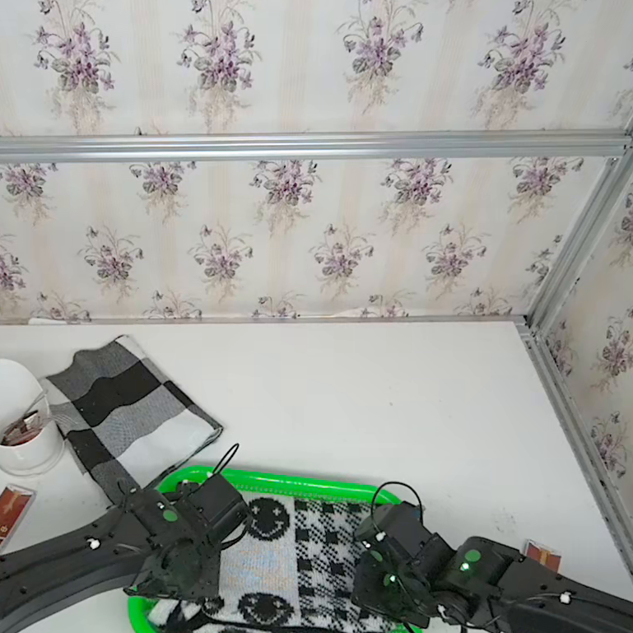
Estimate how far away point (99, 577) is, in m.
0.524
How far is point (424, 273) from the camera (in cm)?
120.6
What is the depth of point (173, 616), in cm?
76.7
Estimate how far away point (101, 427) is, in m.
1.033
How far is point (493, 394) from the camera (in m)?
1.130
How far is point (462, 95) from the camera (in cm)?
93.8
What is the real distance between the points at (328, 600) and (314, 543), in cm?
7.6
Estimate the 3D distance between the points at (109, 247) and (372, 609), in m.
0.785
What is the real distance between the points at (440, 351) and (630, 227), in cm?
37.4
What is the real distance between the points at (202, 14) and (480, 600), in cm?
82.6
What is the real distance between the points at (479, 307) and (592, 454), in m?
0.364
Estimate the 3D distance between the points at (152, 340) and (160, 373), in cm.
10.4
